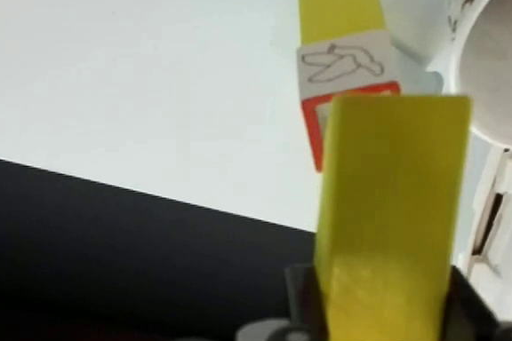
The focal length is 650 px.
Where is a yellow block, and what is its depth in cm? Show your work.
Position in the image: (395, 136)
Edges: (320, 214), (454, 226)
Span in pixels = √((454 - 320)² + (226 - 214)²) = 135 px
Real span ≈ 3.0 cm
Distance from the camera = focal length · real span / span in pixels = 650 · 3.0 / 135 = 14.4 cm
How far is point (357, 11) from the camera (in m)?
0.23
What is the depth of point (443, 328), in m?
0.16
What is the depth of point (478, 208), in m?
0.37
